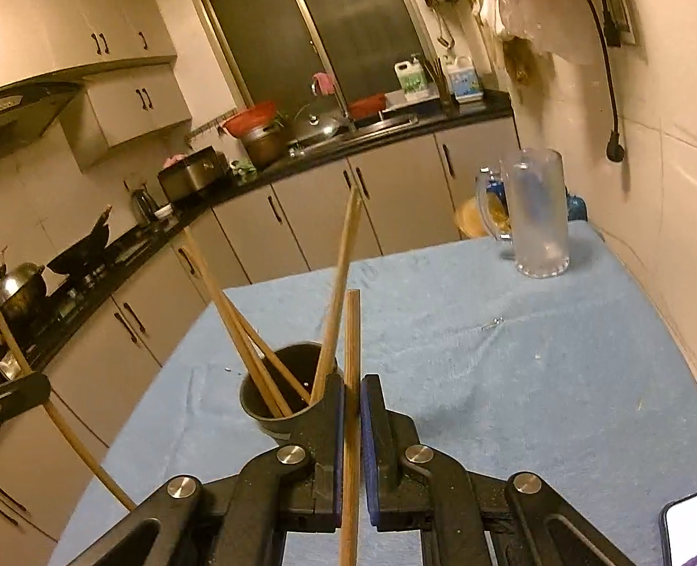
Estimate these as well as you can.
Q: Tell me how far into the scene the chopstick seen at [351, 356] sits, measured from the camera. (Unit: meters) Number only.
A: 0.12
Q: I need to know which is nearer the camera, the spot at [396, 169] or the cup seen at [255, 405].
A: cup seen at [255, 405]
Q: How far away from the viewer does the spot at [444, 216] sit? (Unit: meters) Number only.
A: 1.44
